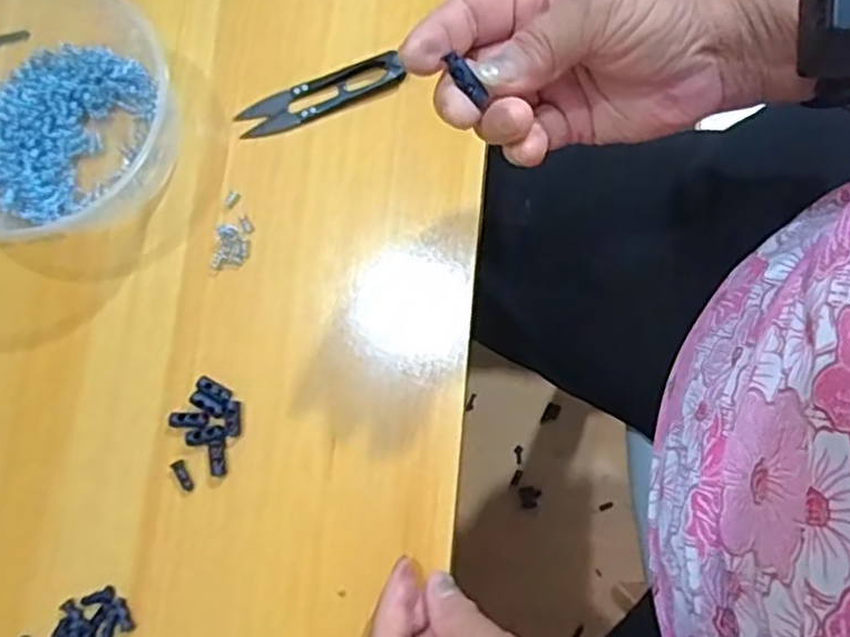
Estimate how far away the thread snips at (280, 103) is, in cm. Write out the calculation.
Opposite edges: (241, 136), (405, 70)
True size ≈ 10.4 cm
Apparent size = √((405 − 241)² + (136 − 70)²) = 177 px
Focal length ≈ 730 px
Distance = focal length × true size ÷ apparent size = 730 × 10.4 ÷ 177 = 42.9 cm
